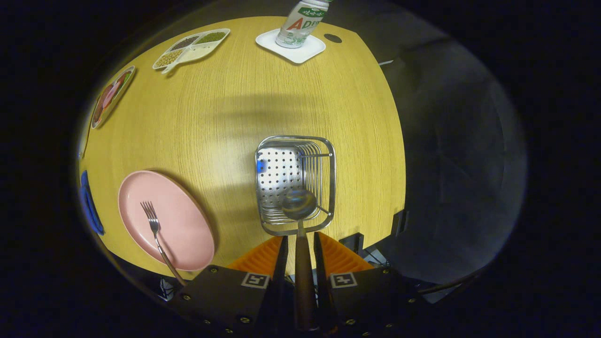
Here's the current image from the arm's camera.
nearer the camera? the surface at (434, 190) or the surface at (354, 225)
The surface at (354, 225)
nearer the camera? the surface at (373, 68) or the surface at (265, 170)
The surface at (265, 170)
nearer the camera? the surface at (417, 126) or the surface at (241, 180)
The surface at (241, 180)
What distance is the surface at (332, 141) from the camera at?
About 266mm
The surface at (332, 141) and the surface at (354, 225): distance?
About 203mm
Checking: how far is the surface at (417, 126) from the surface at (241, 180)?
About 719mm
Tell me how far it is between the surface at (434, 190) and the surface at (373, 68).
About 645mm
